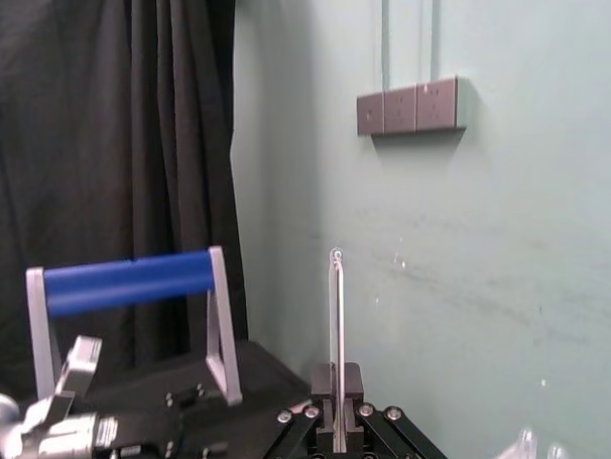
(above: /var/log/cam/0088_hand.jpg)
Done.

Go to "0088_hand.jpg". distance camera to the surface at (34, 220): 118.2 cm
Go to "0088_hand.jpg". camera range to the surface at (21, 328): 121.2 cm
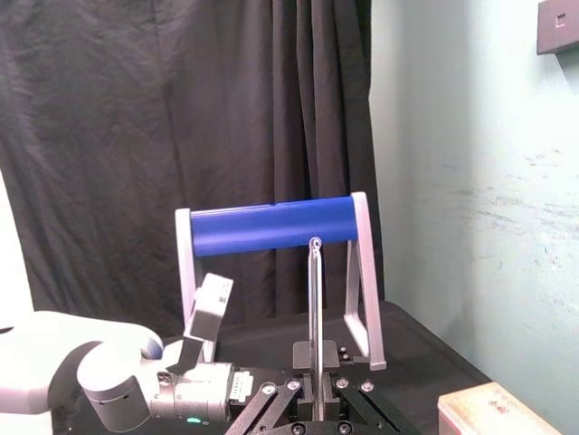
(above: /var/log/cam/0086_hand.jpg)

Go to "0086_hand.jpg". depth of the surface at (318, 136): 90.6 cm
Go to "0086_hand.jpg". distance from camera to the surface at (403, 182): 120.8 cm
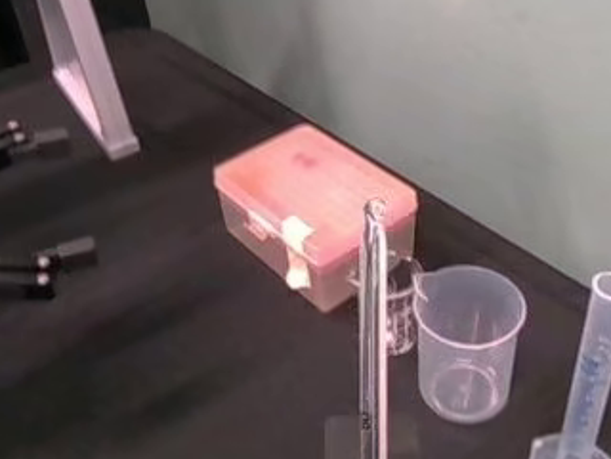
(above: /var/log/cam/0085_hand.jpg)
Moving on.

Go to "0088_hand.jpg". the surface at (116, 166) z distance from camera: 116.8 cm
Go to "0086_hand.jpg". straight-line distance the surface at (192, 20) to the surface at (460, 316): 121.0 cm
